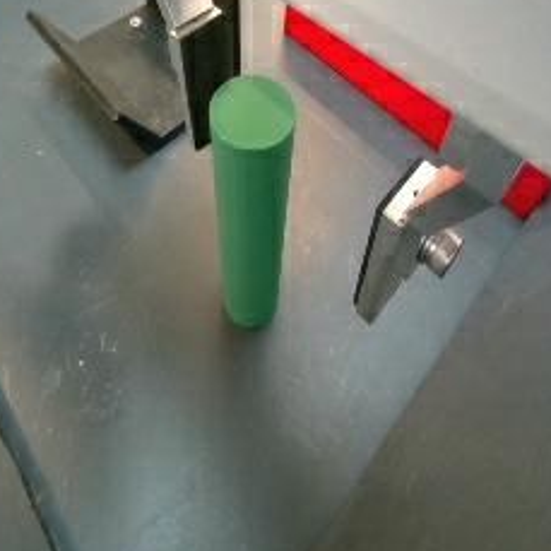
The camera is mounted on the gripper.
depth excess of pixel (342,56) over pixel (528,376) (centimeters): 14.2
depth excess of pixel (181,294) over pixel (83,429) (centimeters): 3.5
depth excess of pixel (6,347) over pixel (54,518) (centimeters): 3.2
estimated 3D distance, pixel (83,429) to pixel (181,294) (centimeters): 7.3
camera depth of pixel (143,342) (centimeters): 20.5
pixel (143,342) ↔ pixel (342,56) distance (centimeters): 23.0
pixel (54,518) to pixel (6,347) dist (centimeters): 7.8
